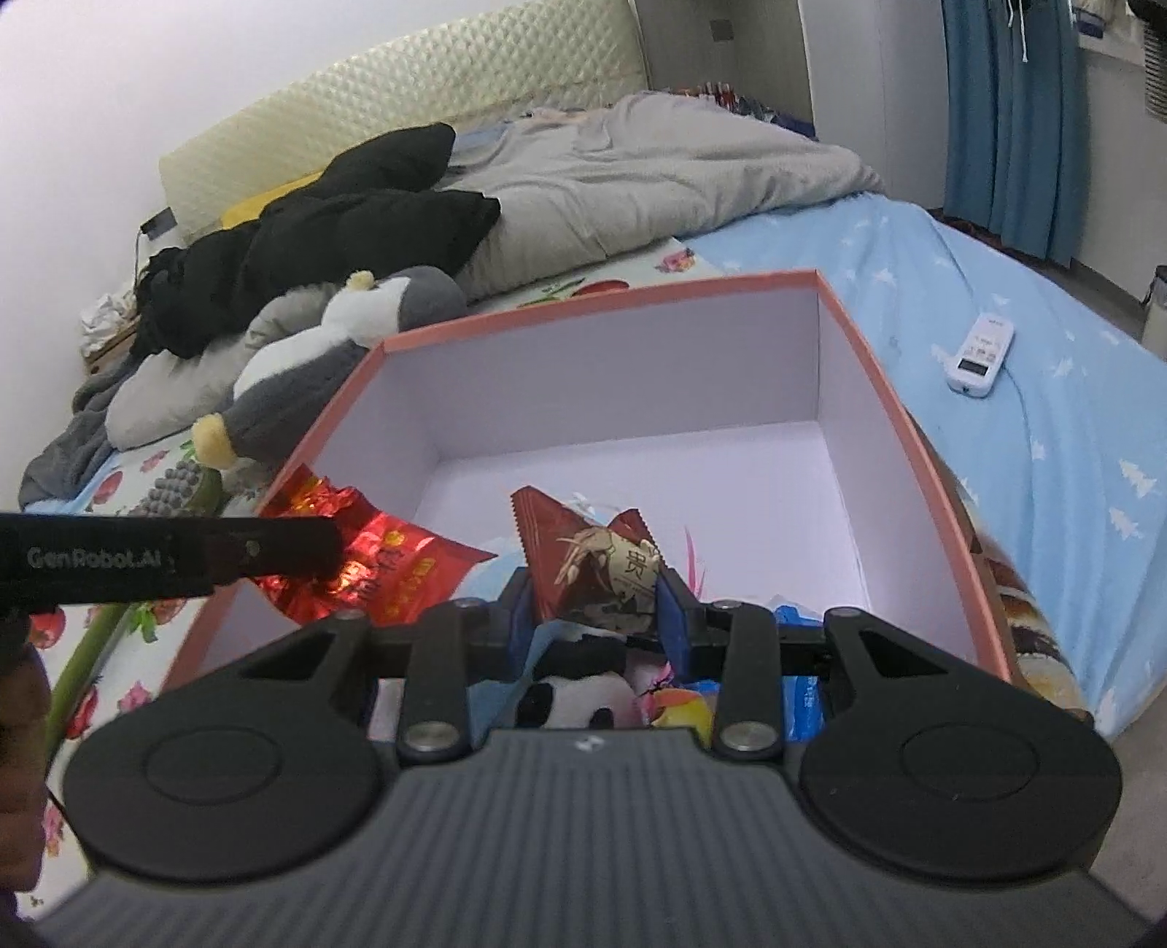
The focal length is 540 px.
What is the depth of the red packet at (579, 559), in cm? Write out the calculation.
True span ≈ 3.8 cm
Edge pixels: (525, 551), (658, 572)
Span in pixels = √((658 - 525)² + (572 - 551)²) = 135 px
Distance = focal length × true span / span in pixels = 540 × 3.8 / 135 = 15.2 cm
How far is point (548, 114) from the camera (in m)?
1.089
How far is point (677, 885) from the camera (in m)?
0.039
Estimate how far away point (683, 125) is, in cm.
92.7
